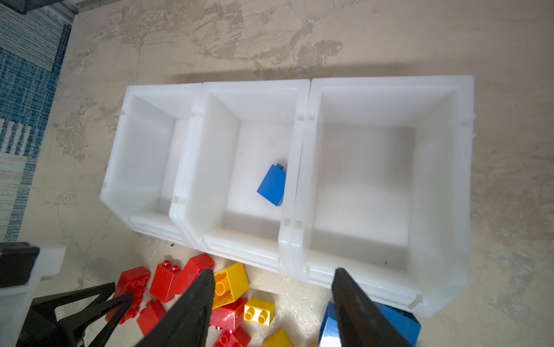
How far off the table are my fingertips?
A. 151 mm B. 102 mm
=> A.
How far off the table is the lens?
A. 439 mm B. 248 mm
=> B.
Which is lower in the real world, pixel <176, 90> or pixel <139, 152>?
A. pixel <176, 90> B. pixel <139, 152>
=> B.
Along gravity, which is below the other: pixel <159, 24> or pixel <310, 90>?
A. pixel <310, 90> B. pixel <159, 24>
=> B.
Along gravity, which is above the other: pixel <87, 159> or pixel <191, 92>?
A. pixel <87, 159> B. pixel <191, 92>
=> B.
